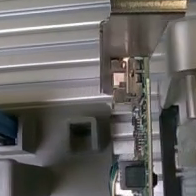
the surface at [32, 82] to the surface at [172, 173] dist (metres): 0.173
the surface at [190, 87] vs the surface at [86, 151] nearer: surface at [190, 87]
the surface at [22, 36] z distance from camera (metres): 0.432
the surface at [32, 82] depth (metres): 0.420
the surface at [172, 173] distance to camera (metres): 0.362
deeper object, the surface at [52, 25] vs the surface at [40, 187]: surface at [52, 25]
